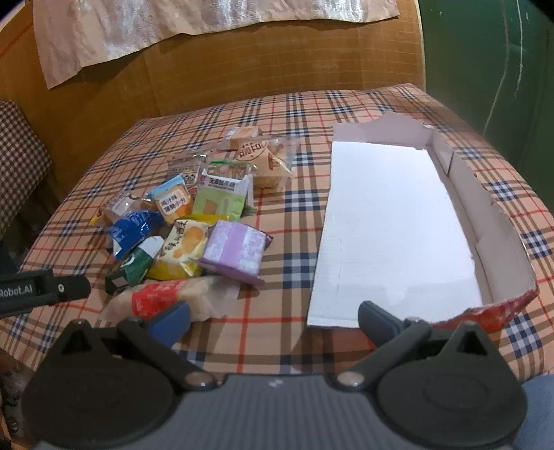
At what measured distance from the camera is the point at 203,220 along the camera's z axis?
26.8cm

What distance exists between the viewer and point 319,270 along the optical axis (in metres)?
0.227

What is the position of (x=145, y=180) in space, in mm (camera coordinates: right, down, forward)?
(-223, -108, 396)

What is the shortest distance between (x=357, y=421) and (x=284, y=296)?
17.5cm

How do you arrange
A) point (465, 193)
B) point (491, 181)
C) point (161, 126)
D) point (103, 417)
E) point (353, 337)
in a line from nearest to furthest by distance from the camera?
point (103, 417) < point (353, 337) < point (465, 193) < point (491, 181) < point (161, 126)

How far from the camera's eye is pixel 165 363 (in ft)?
0.198

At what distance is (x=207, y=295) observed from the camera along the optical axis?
0.633ft

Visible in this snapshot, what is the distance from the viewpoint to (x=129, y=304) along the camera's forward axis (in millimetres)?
191

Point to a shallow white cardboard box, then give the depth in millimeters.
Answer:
[398,225], 249 millimeters

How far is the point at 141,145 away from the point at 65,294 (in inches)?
19.61

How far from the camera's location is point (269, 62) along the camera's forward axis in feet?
2.308

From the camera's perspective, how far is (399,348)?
0.068 meters

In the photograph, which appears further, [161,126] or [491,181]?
[161,126]

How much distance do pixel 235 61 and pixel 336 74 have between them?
0.345 m

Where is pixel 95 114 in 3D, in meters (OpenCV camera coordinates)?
(-0.674, -0.482, 0.705)

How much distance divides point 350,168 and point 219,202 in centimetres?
17.9

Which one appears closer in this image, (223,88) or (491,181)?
(491,181)

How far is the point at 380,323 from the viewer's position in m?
0.102
